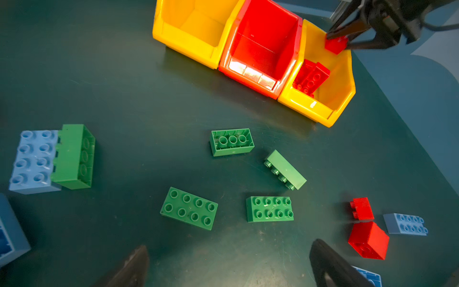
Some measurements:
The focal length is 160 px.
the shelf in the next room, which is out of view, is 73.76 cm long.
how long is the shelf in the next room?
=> the shelf is 73.76 cm long.
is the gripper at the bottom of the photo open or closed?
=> it's open, with its two fingers spread apart.
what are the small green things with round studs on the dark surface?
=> they're toy building bricks.
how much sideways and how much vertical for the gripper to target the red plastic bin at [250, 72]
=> 4.7 cm right, then 8.6 cm up
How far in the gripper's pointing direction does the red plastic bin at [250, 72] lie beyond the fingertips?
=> 25.2 cm
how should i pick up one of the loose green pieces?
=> grip it gently by its sides
